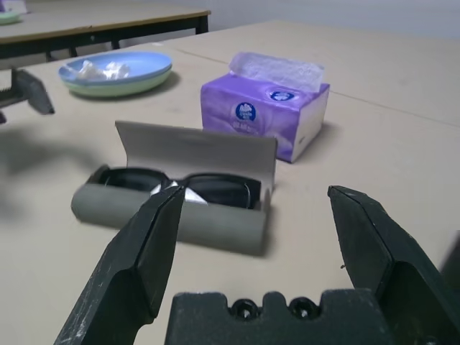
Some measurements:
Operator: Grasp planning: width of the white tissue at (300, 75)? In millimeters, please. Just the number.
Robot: 26
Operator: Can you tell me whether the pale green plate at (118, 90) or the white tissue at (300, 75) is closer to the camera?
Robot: white tissue
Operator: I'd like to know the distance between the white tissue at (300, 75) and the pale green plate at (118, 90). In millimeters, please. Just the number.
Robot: 285
